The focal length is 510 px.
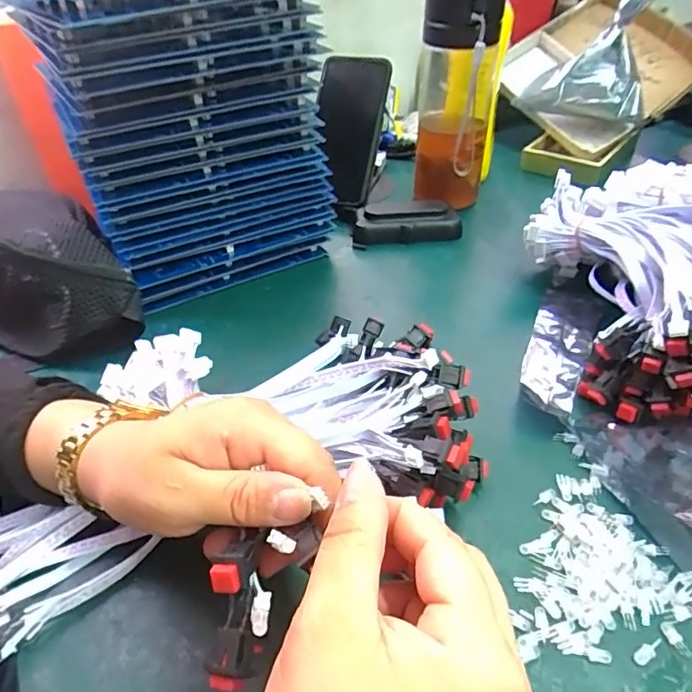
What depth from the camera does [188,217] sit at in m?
0.43

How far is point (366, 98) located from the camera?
58.7cm

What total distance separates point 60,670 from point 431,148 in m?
0.52

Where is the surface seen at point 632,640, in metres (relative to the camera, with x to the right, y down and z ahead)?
(0.130, 0.133, 0.232)

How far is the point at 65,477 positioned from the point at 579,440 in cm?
28.6

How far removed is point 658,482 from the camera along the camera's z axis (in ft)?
0.97

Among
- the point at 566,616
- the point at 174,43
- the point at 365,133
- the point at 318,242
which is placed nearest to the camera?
the point at 566,616

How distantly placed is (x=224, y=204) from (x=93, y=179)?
10.3 centimetres

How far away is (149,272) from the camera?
1.434 feet

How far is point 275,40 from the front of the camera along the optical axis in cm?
40.5

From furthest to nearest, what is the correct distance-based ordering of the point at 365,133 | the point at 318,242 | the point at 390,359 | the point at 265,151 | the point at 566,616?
the point at 365,133 > the point at 318,242 > the point at 265,151 > the point at 390,359 > the point at 566,616

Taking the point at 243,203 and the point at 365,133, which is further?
the point at 365,133

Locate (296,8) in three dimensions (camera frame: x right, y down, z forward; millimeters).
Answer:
(-38, -257, 390)

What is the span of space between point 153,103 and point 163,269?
0.429ft

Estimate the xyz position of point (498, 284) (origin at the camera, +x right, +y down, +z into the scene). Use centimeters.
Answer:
(13.6, -5.5, 45.9)

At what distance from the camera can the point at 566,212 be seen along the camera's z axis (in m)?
0.43

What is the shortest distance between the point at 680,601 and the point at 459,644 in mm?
171

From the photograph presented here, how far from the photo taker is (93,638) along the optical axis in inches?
9.57

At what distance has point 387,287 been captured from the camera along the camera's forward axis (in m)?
0.50

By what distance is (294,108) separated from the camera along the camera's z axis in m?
0.43

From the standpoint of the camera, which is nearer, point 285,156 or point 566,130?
point 285,156

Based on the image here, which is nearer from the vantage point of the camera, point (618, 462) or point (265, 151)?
point (618, 462)

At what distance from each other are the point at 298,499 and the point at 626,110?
2.101ft
